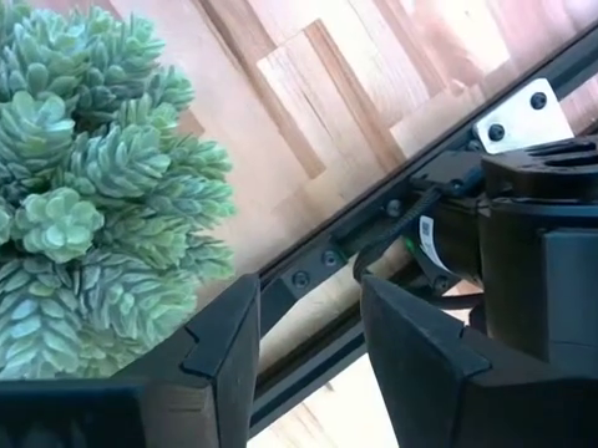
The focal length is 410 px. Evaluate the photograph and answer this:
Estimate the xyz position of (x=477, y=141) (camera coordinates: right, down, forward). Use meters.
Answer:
(0.099, -0.046, 0.228)

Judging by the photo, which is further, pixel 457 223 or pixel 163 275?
pixel 457 223

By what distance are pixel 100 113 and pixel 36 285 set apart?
55 mm

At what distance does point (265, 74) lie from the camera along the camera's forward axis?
222 mm

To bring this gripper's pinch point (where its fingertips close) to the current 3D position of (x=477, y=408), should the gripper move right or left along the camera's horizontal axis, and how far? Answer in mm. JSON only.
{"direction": "right", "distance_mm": 19}

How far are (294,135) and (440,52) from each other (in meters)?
0.10

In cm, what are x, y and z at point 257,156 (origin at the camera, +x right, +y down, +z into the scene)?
(-2.4, -3.9, 22.9)

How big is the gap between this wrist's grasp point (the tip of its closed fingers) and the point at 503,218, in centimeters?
5.4

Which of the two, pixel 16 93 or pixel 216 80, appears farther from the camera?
pixel 216 80

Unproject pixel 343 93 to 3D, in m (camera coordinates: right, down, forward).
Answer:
(0.025, -0.075, 0.232)

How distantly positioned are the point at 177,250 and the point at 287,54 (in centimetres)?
14.5

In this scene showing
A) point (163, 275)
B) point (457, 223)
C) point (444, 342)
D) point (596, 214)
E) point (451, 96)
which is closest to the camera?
point (444, 342)

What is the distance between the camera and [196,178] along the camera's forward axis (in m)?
0.14

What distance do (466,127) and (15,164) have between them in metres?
0.22

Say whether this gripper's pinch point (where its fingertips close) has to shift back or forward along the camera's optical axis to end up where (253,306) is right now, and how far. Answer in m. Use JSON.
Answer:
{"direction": "back", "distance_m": 0.025}

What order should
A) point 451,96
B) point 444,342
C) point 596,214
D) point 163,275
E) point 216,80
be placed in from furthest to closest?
point 451,96, point 216,80, point 163,275, point 596,214, point 444,342

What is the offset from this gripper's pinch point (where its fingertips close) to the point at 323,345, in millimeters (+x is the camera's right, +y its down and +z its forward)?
(8, 56, 140)

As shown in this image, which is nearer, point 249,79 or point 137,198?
point 137,198

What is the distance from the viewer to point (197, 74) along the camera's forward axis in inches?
8.46

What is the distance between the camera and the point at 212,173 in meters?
0.15

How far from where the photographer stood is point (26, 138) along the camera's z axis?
96 millimetres

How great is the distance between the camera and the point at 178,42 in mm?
210

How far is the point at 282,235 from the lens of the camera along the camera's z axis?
0.24 m

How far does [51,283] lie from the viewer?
4.13 inches

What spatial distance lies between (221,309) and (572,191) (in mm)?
95

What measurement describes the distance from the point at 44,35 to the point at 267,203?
144 millimetres

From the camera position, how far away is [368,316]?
0.336 ft
